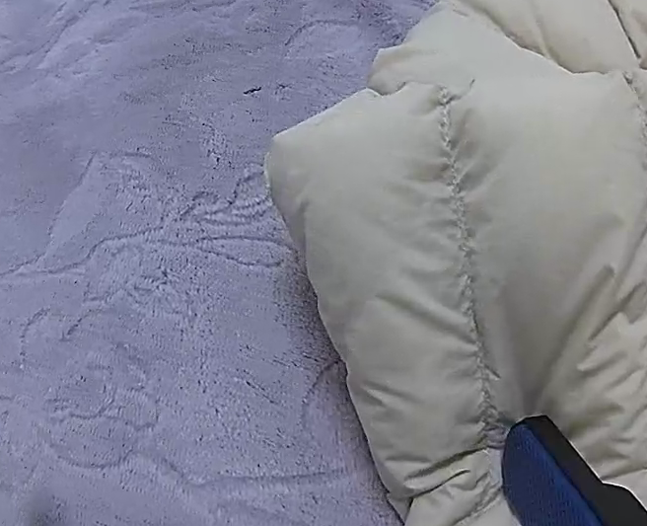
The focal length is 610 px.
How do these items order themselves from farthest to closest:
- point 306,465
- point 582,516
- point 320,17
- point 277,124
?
point 320,17 > point 277,124 > point 306,465 > point 582,516

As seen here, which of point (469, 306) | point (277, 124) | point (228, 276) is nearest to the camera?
point (469, 306)

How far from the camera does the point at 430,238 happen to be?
0.107 m

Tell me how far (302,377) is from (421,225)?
0.050 meters

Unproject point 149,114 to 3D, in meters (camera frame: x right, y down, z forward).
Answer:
(-0.055, -0.047, 0.184)

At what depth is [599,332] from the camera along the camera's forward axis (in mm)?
102

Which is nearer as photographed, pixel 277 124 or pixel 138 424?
pixel 138 424

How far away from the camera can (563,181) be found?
10.2 cm

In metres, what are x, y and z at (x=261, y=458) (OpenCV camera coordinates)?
(-0.013, 0.043, 0.130)

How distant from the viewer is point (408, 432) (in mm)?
109

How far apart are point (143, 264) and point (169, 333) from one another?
0.022 meters

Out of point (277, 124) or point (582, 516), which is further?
point (277, 124)

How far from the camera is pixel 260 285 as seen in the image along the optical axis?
15.0 cm

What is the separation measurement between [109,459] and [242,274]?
5.6cm

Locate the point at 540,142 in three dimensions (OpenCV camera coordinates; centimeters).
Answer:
(3.9, -2.1, 10.3)

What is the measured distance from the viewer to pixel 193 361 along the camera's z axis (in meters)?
0.142

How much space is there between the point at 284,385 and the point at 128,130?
98mm

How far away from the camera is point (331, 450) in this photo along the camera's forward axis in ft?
0.423

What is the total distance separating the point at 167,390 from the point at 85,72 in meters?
0.126

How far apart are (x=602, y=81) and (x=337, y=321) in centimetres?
7.1

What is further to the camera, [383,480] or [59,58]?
[59,58]

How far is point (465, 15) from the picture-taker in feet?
0.475

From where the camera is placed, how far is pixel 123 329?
147 millimetres
